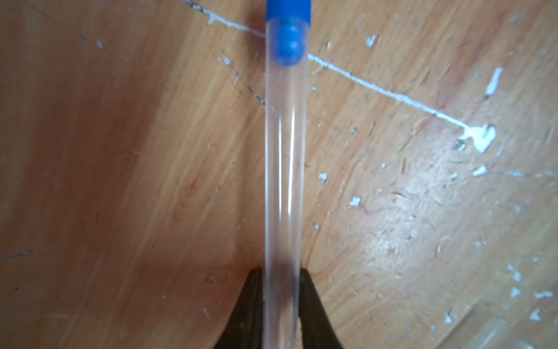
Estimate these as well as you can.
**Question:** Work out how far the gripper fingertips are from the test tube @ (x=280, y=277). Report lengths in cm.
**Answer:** My estimate: 0.9 centimetres.

